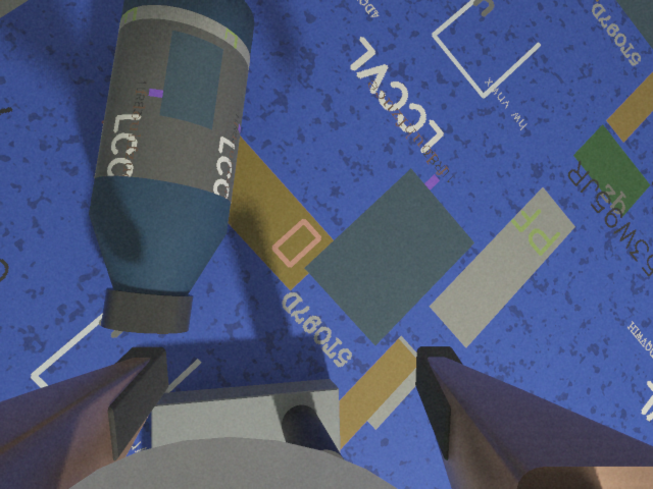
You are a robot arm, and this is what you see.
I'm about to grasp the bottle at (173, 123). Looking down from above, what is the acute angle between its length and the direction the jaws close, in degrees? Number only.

83

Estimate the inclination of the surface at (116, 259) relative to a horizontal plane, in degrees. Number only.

42

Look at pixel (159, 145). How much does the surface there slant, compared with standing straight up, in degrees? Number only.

90

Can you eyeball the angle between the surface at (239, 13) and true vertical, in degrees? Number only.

39

